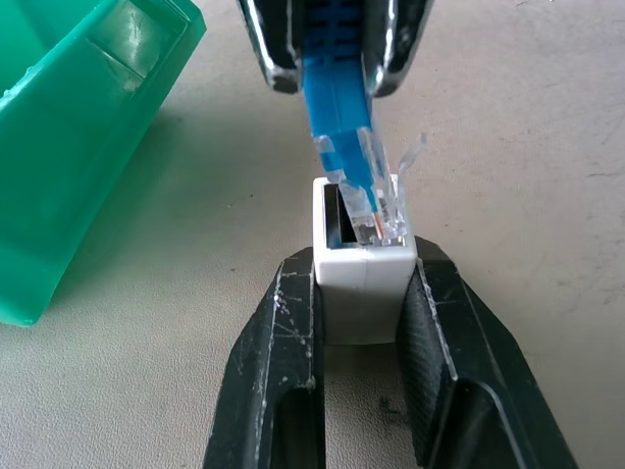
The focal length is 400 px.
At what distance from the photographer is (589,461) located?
73mm

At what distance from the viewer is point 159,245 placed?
0.114 metres

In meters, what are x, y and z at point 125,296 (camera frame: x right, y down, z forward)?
(-0.048, 0.016, 0.105)

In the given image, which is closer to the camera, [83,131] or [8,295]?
[8,295]

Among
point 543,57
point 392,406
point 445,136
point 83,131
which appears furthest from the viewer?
point 543,57

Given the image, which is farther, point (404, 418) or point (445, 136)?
point (445, 136)

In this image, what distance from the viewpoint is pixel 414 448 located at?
0.227 ft

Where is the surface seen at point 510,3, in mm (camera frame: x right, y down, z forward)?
(94, -111, 188)

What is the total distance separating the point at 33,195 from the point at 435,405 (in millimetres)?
89

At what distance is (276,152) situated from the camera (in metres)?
0.134

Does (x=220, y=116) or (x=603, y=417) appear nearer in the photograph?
(x=603, y=417)

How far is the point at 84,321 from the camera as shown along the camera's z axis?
0.102 meters

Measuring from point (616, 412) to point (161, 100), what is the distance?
5.53 inches

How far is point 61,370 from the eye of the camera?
0.094 metres

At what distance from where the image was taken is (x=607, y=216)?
10.8 cm

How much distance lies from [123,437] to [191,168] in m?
0.081

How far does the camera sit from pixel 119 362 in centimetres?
9.4

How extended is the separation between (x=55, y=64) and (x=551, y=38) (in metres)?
0.183

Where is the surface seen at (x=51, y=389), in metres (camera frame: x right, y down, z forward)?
(-0.060, 0.036, 0.092)

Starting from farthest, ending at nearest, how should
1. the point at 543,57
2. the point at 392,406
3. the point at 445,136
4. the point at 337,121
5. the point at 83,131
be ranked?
1. the point at 543,57
2. the point at 445,136
3. the point at 83,131
4. the point at 392,406
5. the point at 337,121

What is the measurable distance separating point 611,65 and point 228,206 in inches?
6.05

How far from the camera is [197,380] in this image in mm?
89
